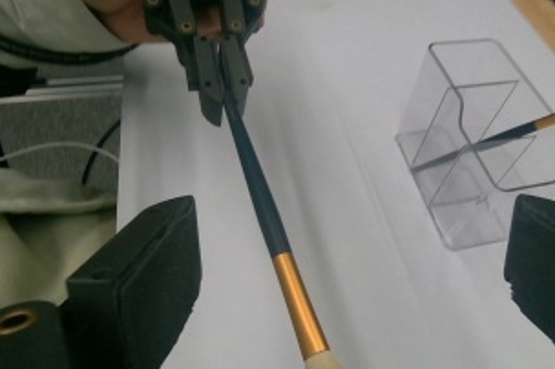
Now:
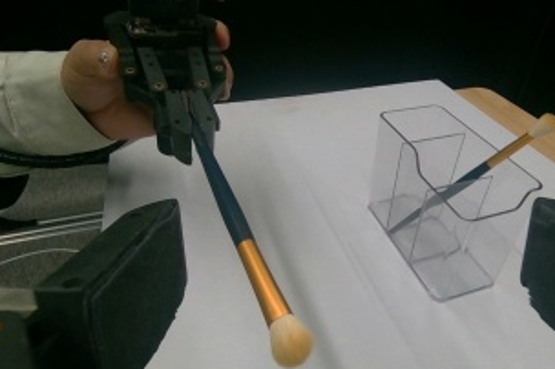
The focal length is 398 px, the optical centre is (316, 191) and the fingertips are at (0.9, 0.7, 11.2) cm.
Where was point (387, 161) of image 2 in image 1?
[427, 99]
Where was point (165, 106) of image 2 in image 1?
[193, 54]
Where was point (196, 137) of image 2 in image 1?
[227, 106]
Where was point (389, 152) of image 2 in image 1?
[431, 89]
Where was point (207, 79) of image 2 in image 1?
[241, 18]
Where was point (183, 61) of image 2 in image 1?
out of view
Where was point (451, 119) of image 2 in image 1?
[505, 61]
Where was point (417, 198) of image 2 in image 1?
[451, 138]
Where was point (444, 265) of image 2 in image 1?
[463, 213]
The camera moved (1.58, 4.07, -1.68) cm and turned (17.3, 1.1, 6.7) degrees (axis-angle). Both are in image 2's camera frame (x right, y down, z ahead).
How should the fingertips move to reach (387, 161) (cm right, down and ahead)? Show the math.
Match in image 1: (427, 99)
Lens distortion: small
Without the rotation = (427, 99) rotated by (-17.3, -1.1, -6.7) degrees = (412, 209)
Parallax in y = 209 - 161 = 48 px
Pixels from centre = 209 - 191 = 18 px
Depth = (focal length * move down - pixels from centre * move ahead) / parallax = (398 * 4.07 - 18 * (-1.68)) / 48 = (1619.86 - (-30.24)) / 48 = 1650.1 / 48 = 34.4 cm
Right of the camera = (x - centre x) * depth / focal length = (387 - 316) * 34.4 / 398 = 6.1 cm
Down from the camera = (y - centre y) * depth / focal length = (161 - 191) * 34.4 / 398 = -2.6 cm
From the fingertips = (right, down, depth) - fingertips = (6.1, -2.6, 34.4) - (0.9, 0.7, 11.2) = (5.2, -3.3, 23.2) cm
Between the fingers? no
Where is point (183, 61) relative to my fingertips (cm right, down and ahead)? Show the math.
Match in image 1: out of view, so can't triangulate
Estimated depth ~ 26.8 cm
Right of the camera = (x - centre x) * depth / focal length = (183 - 316) * 26.8 / 398 = -9.0 cm
Down from the camera = (y - centre y) * depth / focal length = (61 - 191) * 26.8 / 398 = -8.8 cm
From the fingertips = (right, down, depth) - fingertips = (-9.0, -8.8, 26.8) - (0.9, 0.7, 11.2) = (-9.9, -9.5, 15.6) cm
Between the fingers? no
